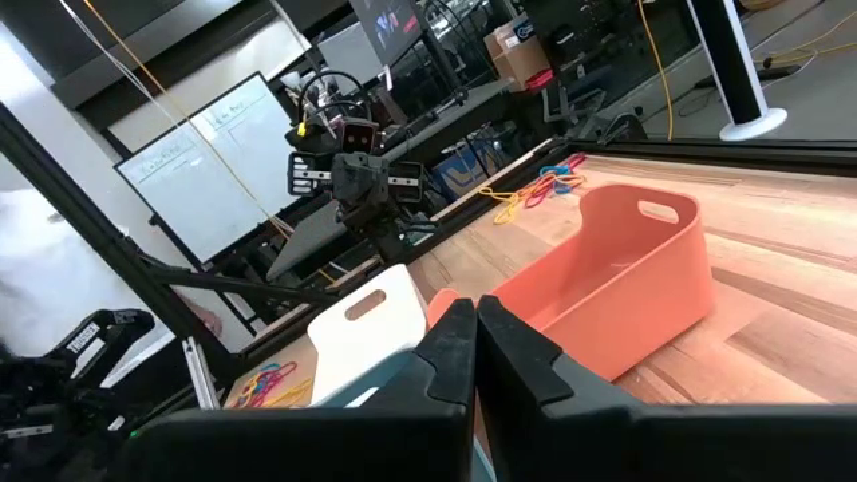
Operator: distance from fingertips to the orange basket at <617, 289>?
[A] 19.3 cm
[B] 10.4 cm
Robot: [A]
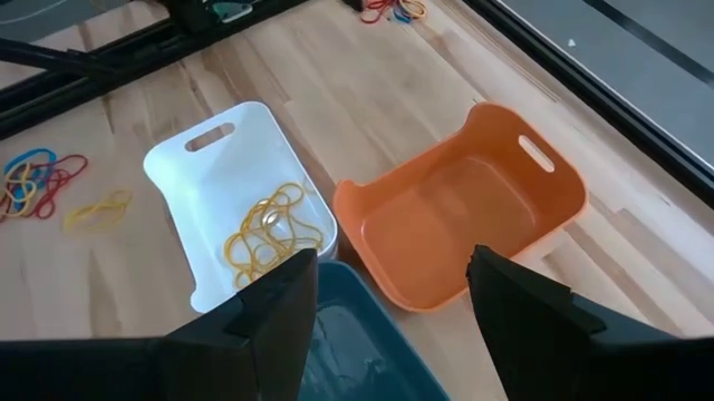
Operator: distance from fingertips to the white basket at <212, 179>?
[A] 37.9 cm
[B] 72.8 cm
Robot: [A]
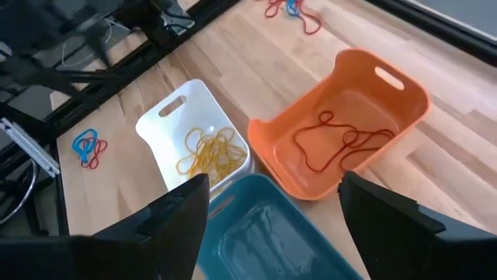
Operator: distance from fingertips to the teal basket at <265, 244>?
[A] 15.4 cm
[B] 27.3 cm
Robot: [B]
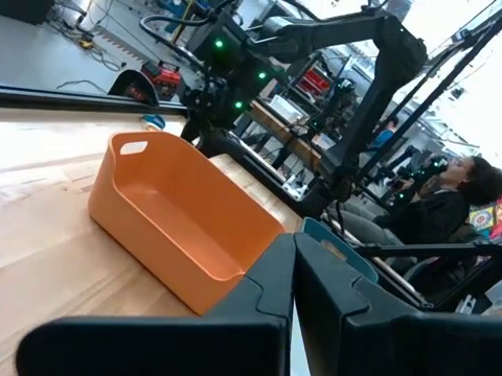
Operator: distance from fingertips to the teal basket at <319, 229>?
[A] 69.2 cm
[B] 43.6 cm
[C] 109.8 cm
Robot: [B]
